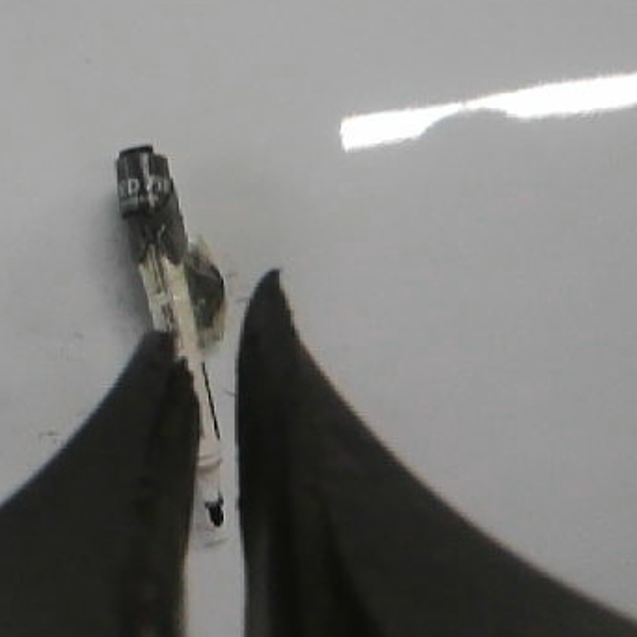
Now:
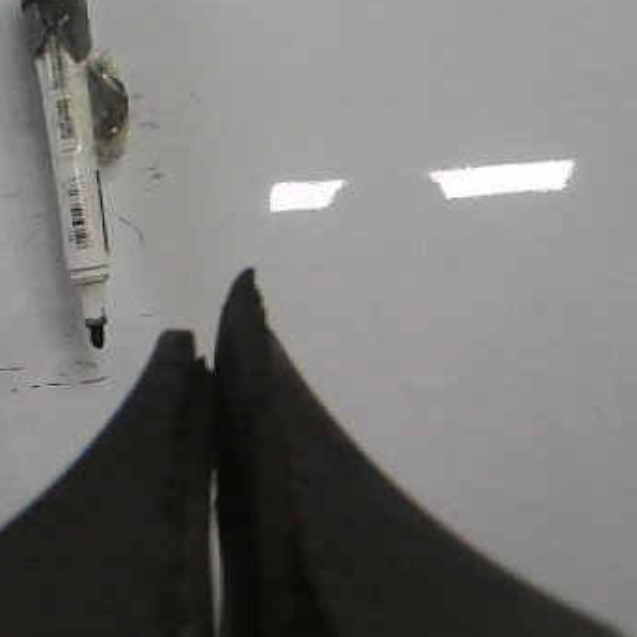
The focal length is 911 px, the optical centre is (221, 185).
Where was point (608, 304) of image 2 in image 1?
out of view
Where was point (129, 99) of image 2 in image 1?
[224, 280]
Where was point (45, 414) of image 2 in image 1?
hidden
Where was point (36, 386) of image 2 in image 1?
hidden
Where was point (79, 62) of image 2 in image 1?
[177, 265]
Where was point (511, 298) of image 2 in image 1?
[605, 441]
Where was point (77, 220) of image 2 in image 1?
hidden
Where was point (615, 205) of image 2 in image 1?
out of view
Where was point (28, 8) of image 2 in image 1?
[128, 218]
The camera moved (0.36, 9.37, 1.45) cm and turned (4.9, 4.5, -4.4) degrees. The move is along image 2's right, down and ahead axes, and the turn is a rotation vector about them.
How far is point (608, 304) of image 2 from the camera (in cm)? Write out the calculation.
Match in image 1: out of view, so can't triangulate
Depth by eye ≈ 32.8 cm
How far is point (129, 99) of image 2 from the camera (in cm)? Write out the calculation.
Match in image 1: (224, 280)
Lens distortion: small
With the camera's turn undone = (224, 280) rotated by (-4.9, -4.5, 4.4) degrees = (141, 357)
Parallax in y = 357 - 99 = 258 px
Pixels from centre = 357 - 185 = 172 px
Depth = (focal length × move down - pixels from centre × move ahead) / parallax = (911 × 9.37 - 172 × 1.45) / 258 = (8536.07 - 249.4) / 258 = 8286.67 / 258 = 32.1 cm
